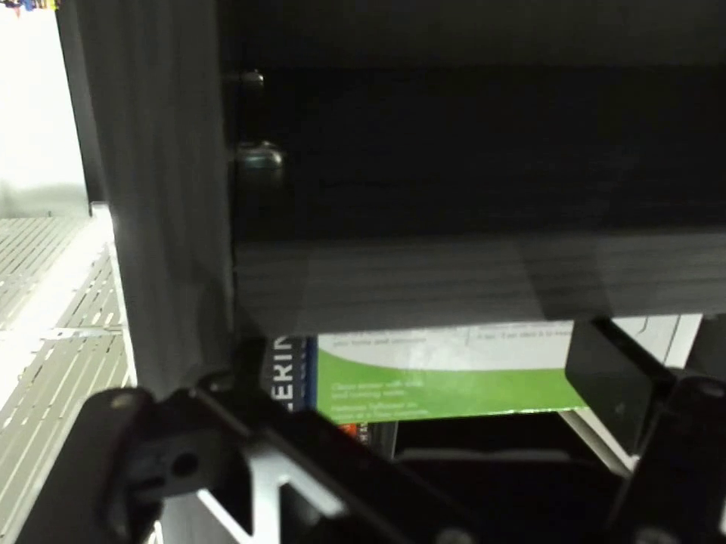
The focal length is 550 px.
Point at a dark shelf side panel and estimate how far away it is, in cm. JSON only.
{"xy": [160, 190], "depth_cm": 11.5}
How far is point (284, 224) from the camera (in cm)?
14.1
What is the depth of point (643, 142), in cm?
20.8
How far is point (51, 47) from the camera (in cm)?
566.6
